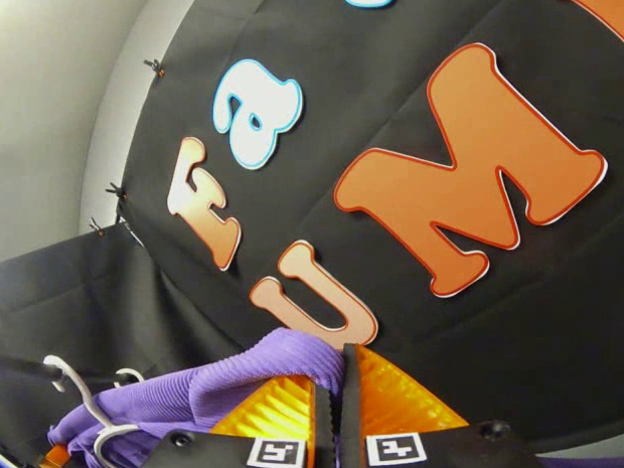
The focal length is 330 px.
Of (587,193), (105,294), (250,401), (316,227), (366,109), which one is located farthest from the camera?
(105,294)

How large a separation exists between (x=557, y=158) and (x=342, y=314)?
549mm

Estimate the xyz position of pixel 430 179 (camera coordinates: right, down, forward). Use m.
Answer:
(0.190, -0.097, 0.484)

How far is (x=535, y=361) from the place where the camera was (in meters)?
0.512

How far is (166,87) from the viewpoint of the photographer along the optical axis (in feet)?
2.642

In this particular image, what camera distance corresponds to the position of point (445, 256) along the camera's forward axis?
518 mm

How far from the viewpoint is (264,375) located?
0.115 m

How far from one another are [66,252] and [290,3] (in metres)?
1.140

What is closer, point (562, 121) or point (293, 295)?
point (562, 121)

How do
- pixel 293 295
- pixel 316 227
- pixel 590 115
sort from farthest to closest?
1. pixel 293 295
2. pixel 316 227
3. pixel 590 115

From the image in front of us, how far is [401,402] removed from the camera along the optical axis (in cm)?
8.9

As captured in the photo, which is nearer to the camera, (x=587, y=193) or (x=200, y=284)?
(x=587, y=193)

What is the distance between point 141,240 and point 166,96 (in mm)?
630

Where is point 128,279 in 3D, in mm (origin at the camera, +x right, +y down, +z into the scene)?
(-666, 198, 1026)

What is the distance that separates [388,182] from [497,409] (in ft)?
2.340

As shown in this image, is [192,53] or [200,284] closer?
[192,53]

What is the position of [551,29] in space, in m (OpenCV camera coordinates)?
(0.355, -0.337, 0.280)

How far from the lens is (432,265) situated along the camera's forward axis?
1.760 ft

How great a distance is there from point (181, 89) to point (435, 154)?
0.713m

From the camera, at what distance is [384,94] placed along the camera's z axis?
47.5 centimetres

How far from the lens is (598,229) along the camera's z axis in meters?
0.368

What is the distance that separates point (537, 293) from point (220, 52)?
3.008 feet

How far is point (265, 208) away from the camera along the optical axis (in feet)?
2.292
